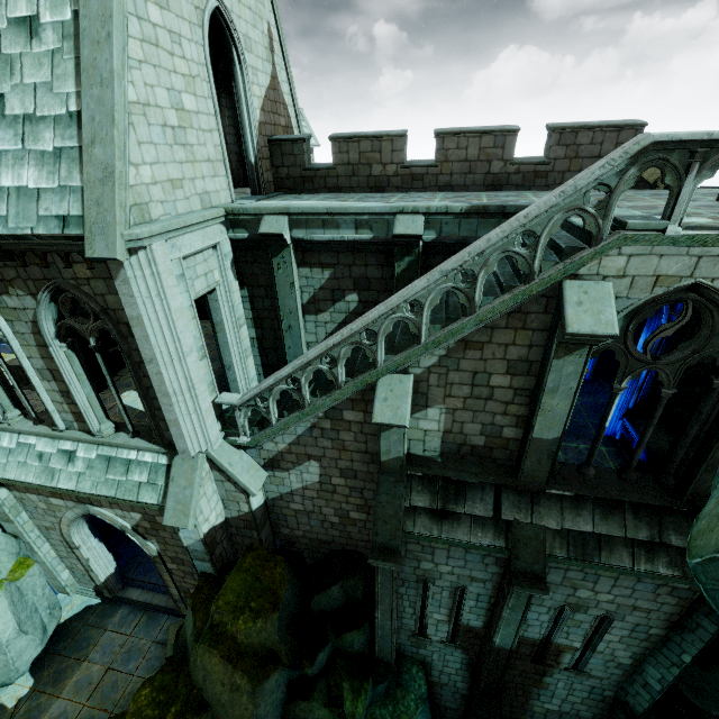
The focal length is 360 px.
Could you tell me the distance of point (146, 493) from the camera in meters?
9.34

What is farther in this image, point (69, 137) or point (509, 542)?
point (509, 542)

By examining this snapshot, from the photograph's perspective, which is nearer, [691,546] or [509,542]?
[691,546]

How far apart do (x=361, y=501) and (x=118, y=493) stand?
21.1 feet

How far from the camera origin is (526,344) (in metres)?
6.88

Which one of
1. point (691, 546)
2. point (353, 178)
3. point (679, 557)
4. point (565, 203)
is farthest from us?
point (353, 178)

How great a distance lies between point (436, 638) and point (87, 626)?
473 inches

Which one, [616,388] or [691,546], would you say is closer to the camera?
[691,546]

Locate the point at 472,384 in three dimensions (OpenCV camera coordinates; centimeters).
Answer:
(237, 53, 755)

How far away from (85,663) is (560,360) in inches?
657

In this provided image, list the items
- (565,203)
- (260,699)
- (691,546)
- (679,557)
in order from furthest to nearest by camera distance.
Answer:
(260,699) → (679,557) → (565,203) → (691,546)

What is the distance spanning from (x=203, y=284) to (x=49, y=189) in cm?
317

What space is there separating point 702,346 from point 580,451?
15.6ft

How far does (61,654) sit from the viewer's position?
11.9 metres

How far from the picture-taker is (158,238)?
6.86 metres

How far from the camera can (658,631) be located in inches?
343

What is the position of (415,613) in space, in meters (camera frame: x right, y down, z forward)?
(1.63, 7.44, 10.51)

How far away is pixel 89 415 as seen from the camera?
9.46m

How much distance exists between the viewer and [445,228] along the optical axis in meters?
8.29

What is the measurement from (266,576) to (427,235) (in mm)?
9573

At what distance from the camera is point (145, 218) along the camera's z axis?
7.01m

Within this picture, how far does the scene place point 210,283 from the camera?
905 cm

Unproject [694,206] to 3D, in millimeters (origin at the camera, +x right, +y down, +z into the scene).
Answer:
(6799, -3109, 7289)
